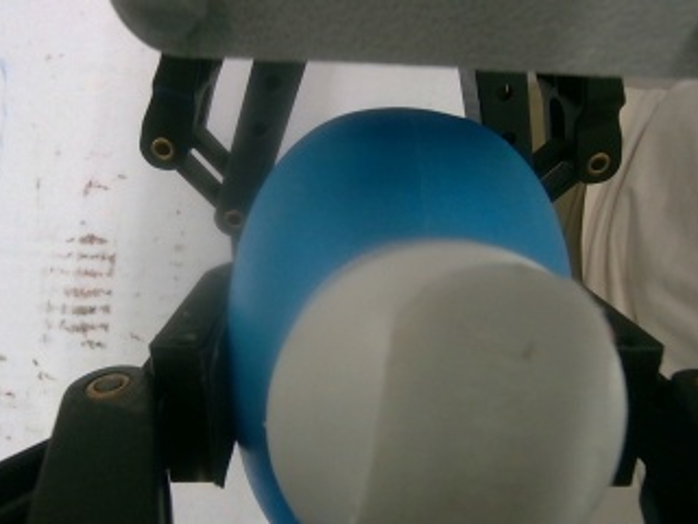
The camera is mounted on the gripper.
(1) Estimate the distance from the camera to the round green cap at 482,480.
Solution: Not found
(2) Does point 670,324 fall at a range of less than 50 cm from the camera?
Solution: Yes
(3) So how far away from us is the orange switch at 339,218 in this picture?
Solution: Orange switch not found
